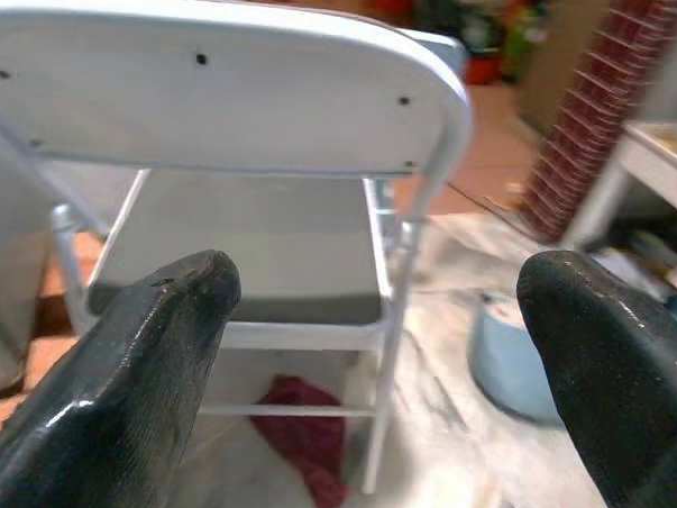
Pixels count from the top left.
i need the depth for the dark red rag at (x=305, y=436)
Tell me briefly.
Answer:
It's roughly 85.0 cm from the lens.
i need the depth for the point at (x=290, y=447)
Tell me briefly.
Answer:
It's roughly 84.0 cm from the lens.
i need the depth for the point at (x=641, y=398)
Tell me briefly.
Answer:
It's roughly 6.5 cm from the lens.
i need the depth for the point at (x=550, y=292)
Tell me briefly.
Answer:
It's roughly 8.8 cm from the lens.
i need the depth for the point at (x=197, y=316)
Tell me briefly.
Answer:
It's roughly 8.1 cm from the lens.
